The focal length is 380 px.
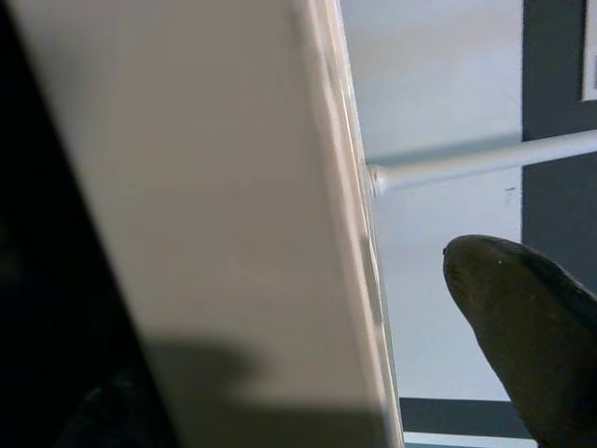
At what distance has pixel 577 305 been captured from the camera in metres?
0.062

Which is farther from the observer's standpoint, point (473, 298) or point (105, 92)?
point (473, 298)

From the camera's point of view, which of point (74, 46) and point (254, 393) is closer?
point (74, 46)

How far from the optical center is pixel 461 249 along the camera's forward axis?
9.2 cm

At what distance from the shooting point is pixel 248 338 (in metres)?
0.068

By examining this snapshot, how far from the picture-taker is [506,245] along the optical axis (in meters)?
0.080

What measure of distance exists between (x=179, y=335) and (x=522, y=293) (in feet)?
0.211

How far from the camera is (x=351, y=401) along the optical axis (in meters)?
0.072

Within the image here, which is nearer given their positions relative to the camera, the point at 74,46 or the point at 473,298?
the point at 74,46

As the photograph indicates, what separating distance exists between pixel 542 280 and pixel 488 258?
1.3 centimetres

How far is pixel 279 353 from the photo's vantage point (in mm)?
68

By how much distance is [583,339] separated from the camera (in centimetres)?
6.0

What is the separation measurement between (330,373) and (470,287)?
39 millimetres

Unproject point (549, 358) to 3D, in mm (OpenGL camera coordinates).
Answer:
(44, -25, -66)

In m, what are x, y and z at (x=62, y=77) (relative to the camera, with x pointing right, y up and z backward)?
(-0.033, 0.020, -0.053)

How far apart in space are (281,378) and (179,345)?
0.020 m

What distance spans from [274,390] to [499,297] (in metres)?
0.049

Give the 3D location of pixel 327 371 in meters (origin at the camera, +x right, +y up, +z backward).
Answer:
(0.005, -0.028, -0.070)

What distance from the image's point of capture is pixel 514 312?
2.92 inches

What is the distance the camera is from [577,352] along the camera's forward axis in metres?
0.061
